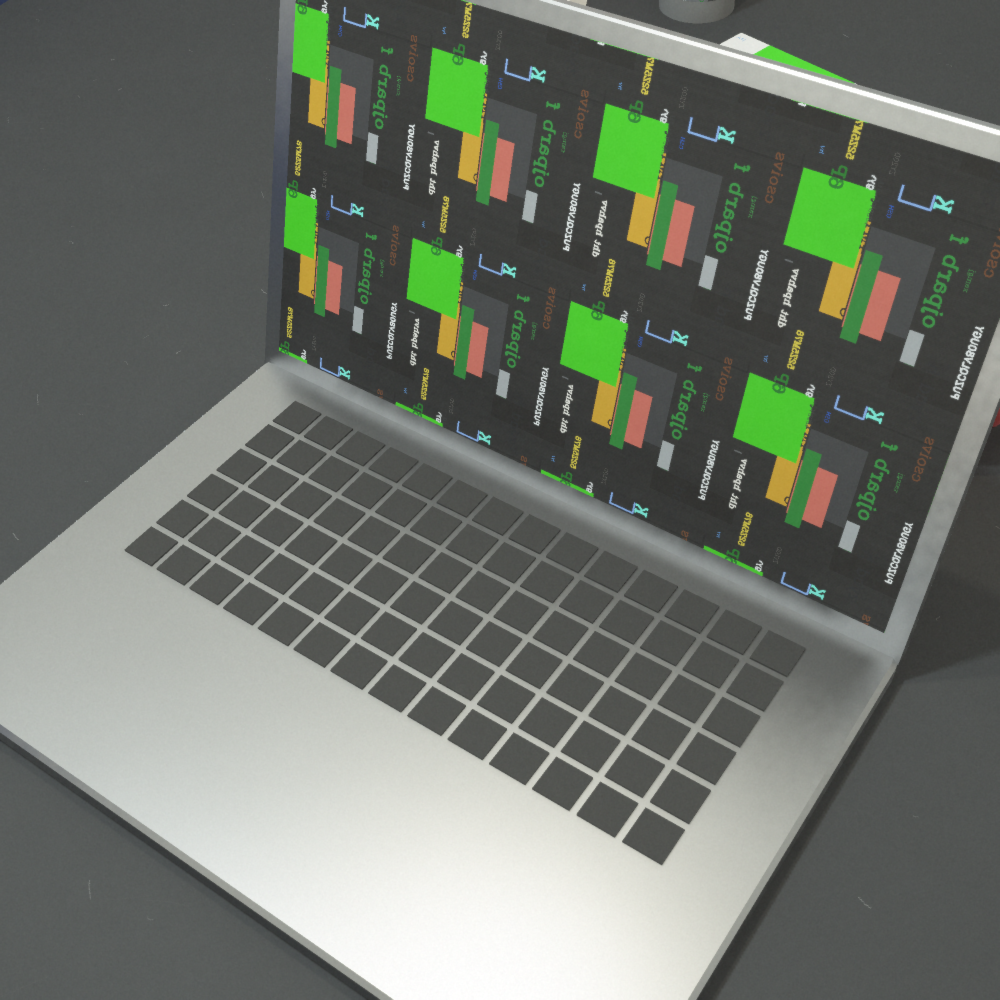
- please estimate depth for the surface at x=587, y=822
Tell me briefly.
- The surface at x=587, y=822 sits about 47.7 centimetres away.
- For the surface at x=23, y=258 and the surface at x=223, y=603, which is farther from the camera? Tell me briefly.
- The surface at x=23, y=258 is further.
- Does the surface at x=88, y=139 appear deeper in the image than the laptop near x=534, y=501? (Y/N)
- Y
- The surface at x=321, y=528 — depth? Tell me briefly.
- I'd estimate 57.8 centimetres.
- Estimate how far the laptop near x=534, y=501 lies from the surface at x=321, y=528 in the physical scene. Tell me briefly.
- Estimated: 9.3 centimetres.
